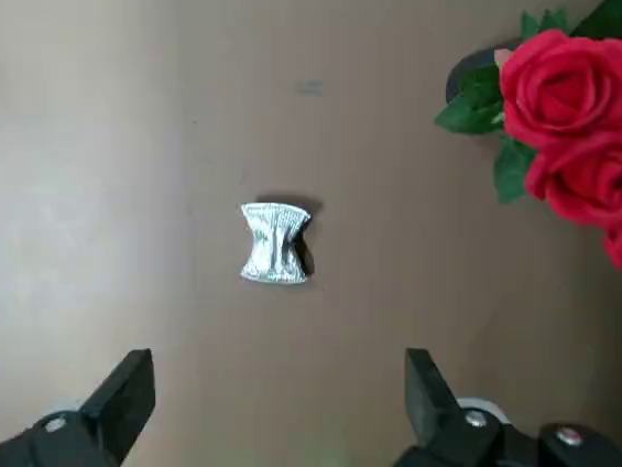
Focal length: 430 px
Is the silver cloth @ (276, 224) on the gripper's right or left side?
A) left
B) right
A
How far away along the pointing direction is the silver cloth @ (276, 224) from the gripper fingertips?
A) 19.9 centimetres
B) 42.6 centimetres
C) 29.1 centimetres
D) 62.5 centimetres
B
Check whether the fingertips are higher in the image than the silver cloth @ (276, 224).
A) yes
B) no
B
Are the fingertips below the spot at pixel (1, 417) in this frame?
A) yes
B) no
B
